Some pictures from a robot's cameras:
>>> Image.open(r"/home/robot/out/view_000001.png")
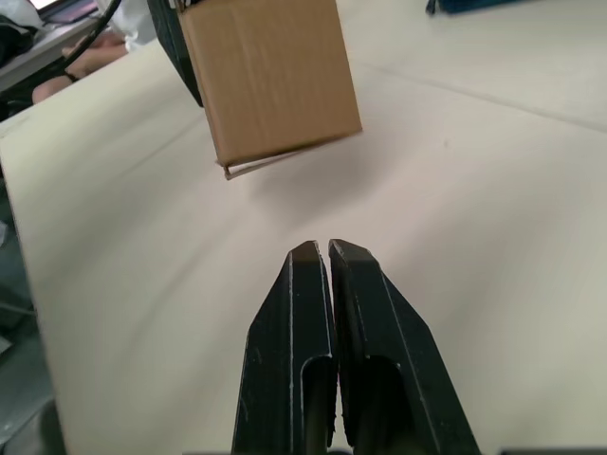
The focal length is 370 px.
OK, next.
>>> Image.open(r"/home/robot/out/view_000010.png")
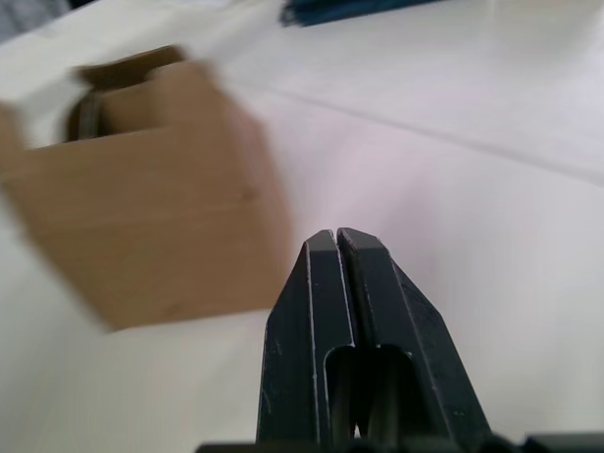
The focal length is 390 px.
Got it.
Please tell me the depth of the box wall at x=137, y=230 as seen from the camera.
I'd estimate 15.5cm.
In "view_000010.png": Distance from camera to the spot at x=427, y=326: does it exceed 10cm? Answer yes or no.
No.
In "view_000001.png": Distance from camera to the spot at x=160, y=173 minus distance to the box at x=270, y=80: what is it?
Around 22.0cm deeper.
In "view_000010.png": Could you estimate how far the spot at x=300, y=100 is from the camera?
31.3cm.
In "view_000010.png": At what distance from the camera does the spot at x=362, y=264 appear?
Around 7.2cm.
